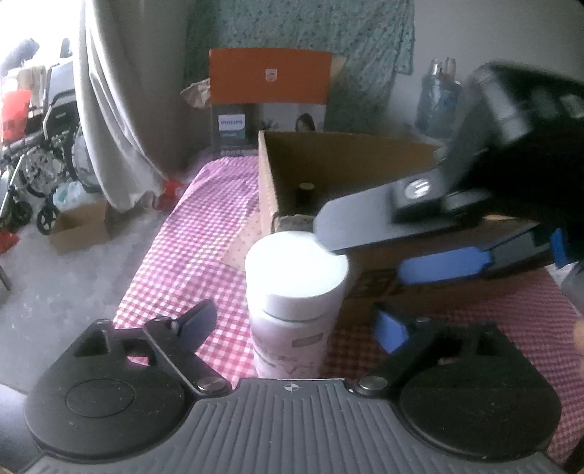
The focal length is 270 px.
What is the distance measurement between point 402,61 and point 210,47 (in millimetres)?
1136

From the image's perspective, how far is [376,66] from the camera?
1.325 m

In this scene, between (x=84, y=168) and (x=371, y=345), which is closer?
(x=371, y=345)

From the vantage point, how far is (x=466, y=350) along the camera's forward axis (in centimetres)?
6.9

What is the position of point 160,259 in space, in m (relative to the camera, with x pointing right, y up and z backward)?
(-0.145, -0.020, -0.275)

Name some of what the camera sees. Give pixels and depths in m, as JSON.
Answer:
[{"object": "white-capped bottle", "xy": [292, 310], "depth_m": 0.108}, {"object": "checked table", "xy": [203, 226], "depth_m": 0.331}]

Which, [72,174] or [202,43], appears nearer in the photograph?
[72,174]

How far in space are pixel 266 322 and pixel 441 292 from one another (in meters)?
0.172

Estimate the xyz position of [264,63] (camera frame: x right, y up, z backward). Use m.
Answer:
(-0.094, 0.597, -0.782)

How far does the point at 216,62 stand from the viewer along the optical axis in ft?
2.435

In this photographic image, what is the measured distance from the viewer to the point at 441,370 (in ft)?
0.200

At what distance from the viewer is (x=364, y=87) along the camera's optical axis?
140.2 cm

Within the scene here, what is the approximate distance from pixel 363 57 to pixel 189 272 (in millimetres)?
1591

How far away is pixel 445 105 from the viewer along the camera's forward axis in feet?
4.078

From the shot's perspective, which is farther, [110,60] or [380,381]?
[110,60]

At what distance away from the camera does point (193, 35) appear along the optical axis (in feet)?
3.822

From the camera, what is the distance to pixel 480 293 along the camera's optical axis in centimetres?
23.2

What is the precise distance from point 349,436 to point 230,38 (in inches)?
66.55
